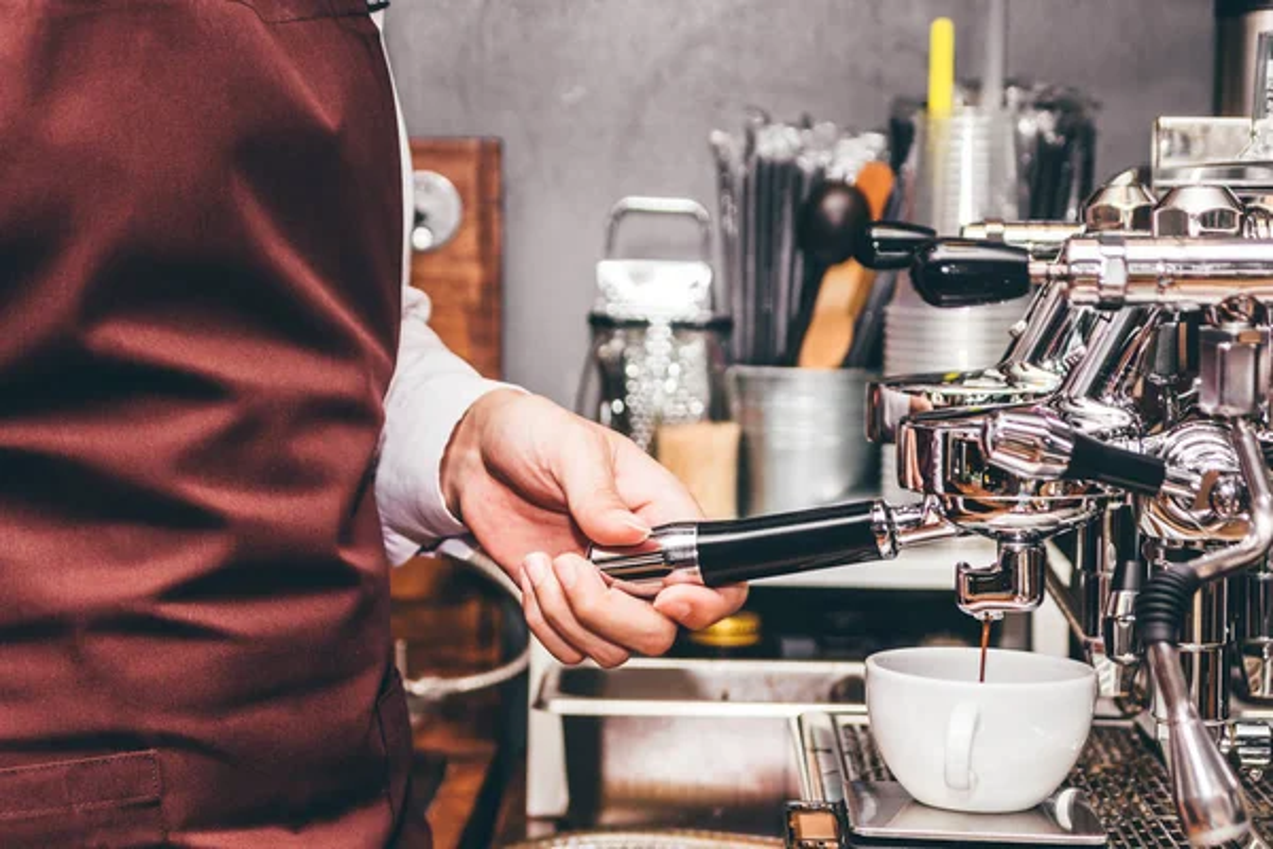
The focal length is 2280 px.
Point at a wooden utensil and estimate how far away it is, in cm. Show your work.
Position in the image: (845, 287)
Endpoints: (817, 368), (885, 164)
Size in pixels = √((885 − 817)² + (368 − 164)²) = 215 px
Real size ≈ 13.9 cm
Depth = focal length × real size / size in pixels = 2280 × 13.9 / 215 = 147.4 cm
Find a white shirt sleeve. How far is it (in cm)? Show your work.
Position in the image: (421, 434)
Endpoints: (408, 559), (427, 298)
Size in pixels = √((427 − 408)² + (559 − 298)²) = 262 px
Real size ≈ 13.4 cm
Depth = focal length × real size / size in pixels = 2280 × 13.4 / 262 = 116.6 cm
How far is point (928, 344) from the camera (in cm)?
140.9
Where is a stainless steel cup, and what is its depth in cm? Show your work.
Position in the image: (800, 436)
Endpoints: (773, 368), (828, 501)
Size in pixels = √((828 − 773)² + (501 − 368)²) = 144 px
Real size ≈ 9.1 cm
Depth = focal length × real size / size in pixels = 2280 × 9.1 / 144 = 144.1 cm
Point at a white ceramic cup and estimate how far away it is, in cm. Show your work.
Position in the image: (979, 724)
Endpoints: (870, 716), (1087, 733)
Size in pixels = √((1087 − 870)² + (733 − 716)²) = 218 px
Real size ≈ 9.5 cm
Depth = focal length × real size / size in pixels = 2280 × 9.5 / 218 = 99.4 cm
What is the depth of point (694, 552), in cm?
94.0
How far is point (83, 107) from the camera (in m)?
1.00
